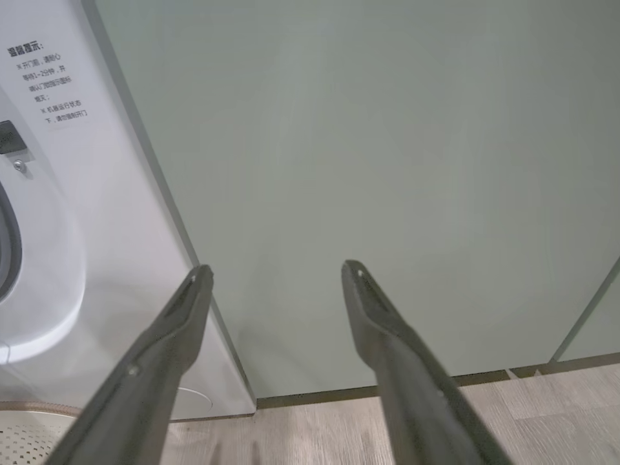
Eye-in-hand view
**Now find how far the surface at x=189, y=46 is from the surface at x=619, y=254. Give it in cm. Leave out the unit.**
45.3

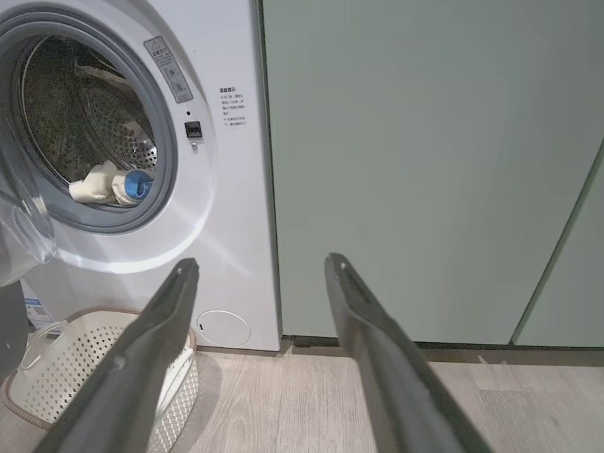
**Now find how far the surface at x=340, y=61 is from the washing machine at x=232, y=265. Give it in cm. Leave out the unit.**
35.3

